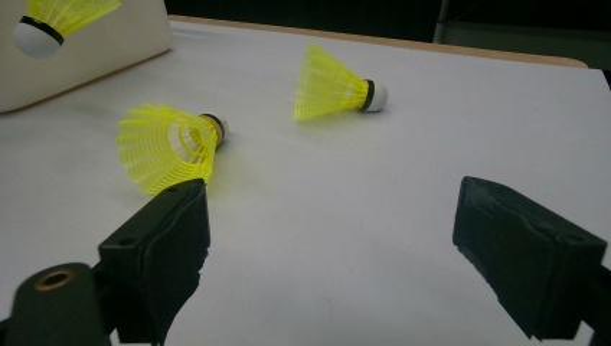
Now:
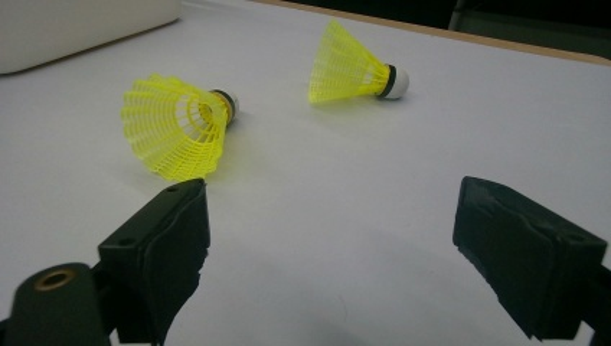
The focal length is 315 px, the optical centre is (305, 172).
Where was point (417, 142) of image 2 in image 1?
[397, 149]
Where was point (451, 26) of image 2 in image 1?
[435, 38]
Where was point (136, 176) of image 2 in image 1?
[133, 199]
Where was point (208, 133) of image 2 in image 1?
[199, 154]
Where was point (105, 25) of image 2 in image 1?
[100, 60]
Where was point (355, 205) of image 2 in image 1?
[339, 212]
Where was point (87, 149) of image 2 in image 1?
[86, 177]
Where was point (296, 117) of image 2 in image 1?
[282, 134]
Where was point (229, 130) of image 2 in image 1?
[219, 150]
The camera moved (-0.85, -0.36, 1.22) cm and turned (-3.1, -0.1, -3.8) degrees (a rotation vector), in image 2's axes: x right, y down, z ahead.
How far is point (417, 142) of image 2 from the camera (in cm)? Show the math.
Same point in image 1: (397, 149)
Lens distortion: small
Without the rotation = (397, 149) rotated by (3.1, 0.1, 3.8) degrees = (400, 138)
Shift in x = 400 - 417 = -17 px
Pixels from centre = 400 - 305 = 95 px
Depth = (focal length * move right - pixels from centre * move ahead) / shift = (315 * (-0.85) - 95 * 1.22) / (-17) = (-267.75 - 115.9) / (-17) = -383.65 / (-17) = 22.6 cm
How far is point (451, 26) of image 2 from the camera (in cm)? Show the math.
Same point in image 1: (435, 38)
Lens distortion: small
Without the rotation = (435, 38) rotated by (3.1, 0.1, 3.8) degrees = (448, 27)
Shift in x = 448 - 451 = -3 px, too small to triangulate
Depth ~ 145.4 cm
